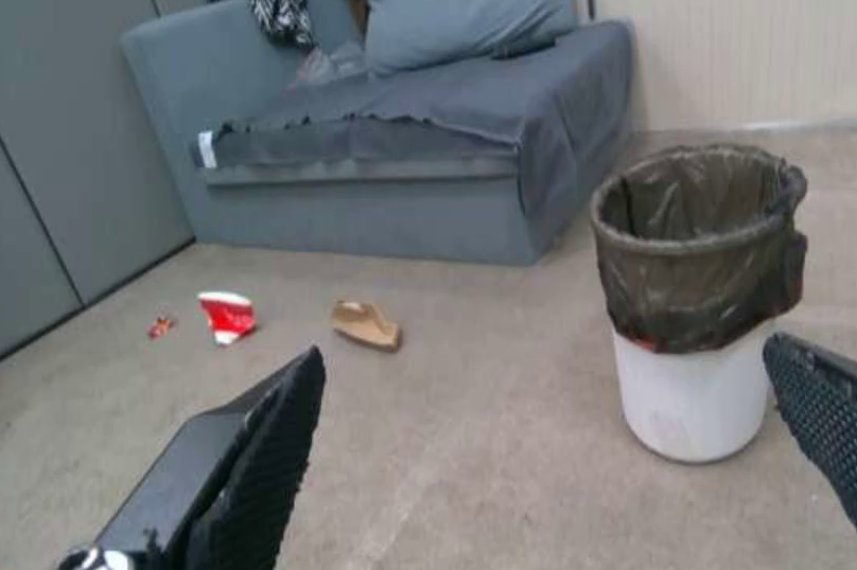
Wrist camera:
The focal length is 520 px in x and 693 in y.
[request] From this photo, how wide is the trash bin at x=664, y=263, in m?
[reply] 0.223 meters
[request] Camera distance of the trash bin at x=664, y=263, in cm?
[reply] 59.1 centimeters
